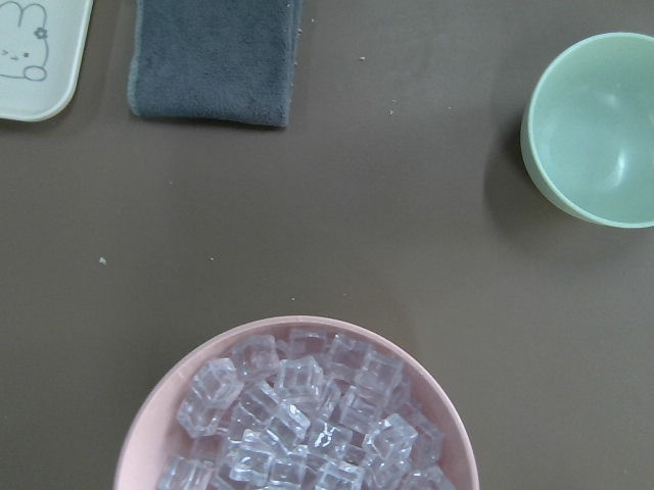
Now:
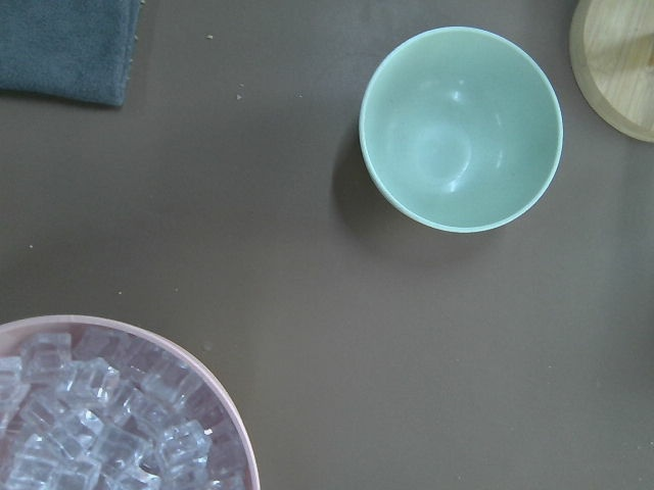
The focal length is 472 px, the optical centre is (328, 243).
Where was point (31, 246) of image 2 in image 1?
[211, 258]
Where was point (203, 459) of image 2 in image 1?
[407, 450]
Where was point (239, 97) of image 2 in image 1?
[392, 112]
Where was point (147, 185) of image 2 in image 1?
[312, 198]
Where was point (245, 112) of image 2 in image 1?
[398, 126]
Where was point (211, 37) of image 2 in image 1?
[363, 58]
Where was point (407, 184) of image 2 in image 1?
[560, 185]
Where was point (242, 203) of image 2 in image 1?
[400, 211]
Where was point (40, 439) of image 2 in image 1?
[252, 434]
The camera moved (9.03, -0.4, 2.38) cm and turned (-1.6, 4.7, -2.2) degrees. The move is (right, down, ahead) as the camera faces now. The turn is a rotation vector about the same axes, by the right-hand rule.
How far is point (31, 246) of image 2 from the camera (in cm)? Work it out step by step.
In image 1: (211, 258)
Lens distortion: small
Corrected for the turn = (211, 258) rotated by (1.6, -4.7, 2.2) degrees = (169, 240)
Parallax in x = 169 - 31 = 138 px
Pixels from centre = 169 - 328 = -159 px
Depth = (focal length * move right - pixels from centre * move ahead) / parallax = (472 * 9.03 - (-159) * 2.38) / 138 = (4262.16 - (-378.42)) / 138 = 4640.58 / 138 = 33.6 cm
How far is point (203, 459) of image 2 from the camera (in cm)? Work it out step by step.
In image 1: (407, 450)
Lens distortion: small
Corrected for the turn = (407, 450) rotated by (1.6, -4.7, 2.2) degrees = (359, 435)
Parallax in x = 359 - 203 = 156 px
Pixels from centre = 359 - 328 = 31 px
Depth = (focal length * move right - pixels from centre * move ahead) / parallax = (472 * 9.03 - 31 * 2.38) / 156 = (4262.16 - 73.78) / 156 = 4188.38 / 156 = 26.8 cm
